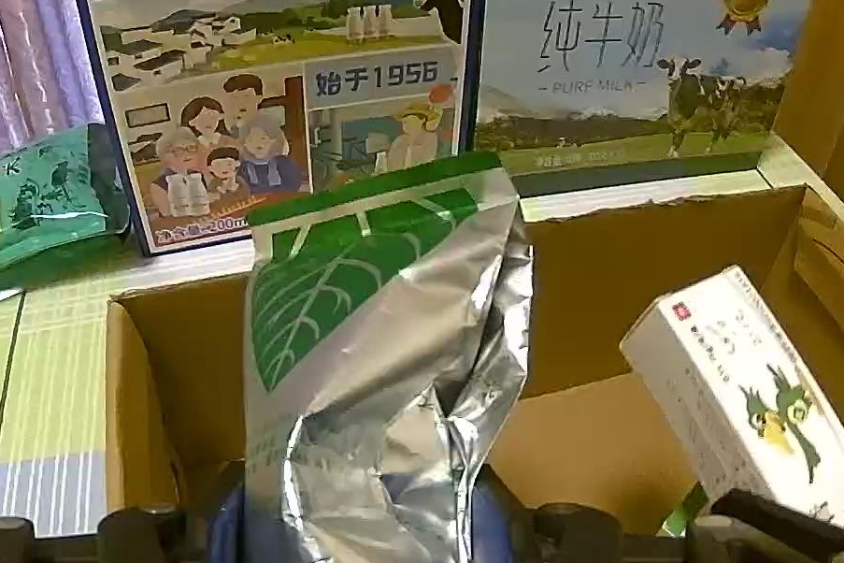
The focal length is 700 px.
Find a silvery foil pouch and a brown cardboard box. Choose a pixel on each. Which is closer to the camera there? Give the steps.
Silvery foil pouch: at (386, 324), depth ≈ 13.6 cm
Brown cardboard box: at (589, 438), depth ≈ 35.6 cm
Depths: 13.6 < 35.6
Closer: silvery foil pouch
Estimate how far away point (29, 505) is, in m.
0.33
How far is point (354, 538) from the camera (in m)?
0.12
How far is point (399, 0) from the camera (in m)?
0.37
